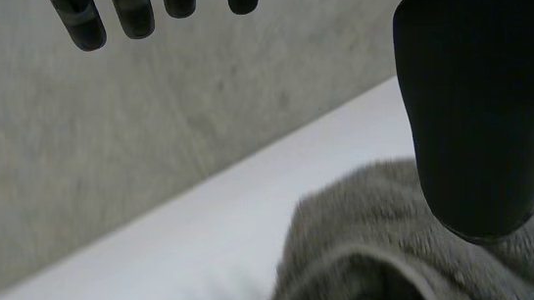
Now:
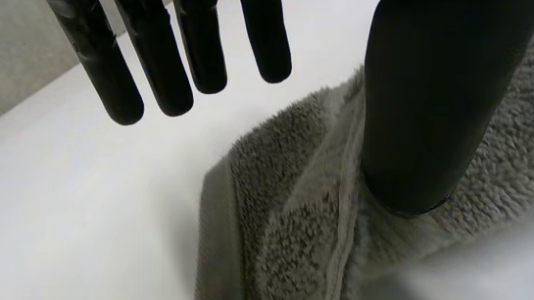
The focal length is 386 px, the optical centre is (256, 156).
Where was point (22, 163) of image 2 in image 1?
out of view
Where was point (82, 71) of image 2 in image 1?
[45, 283]
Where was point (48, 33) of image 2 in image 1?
[22, 242]
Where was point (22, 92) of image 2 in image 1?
out of view
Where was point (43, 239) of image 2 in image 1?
out of view
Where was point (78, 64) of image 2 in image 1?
[45, 271]
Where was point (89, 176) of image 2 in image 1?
out of view
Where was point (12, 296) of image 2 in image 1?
out of view
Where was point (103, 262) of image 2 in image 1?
out of view
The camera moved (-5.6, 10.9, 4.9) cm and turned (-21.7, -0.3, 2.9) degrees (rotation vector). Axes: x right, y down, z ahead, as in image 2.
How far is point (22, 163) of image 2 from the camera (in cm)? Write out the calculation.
In image 1: out of view, so can't triangulate
Depth: about 42.1 cm
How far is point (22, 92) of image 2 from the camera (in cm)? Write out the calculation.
In image 1: out of view, so can't triangulate
Depth: about 61.4 cm
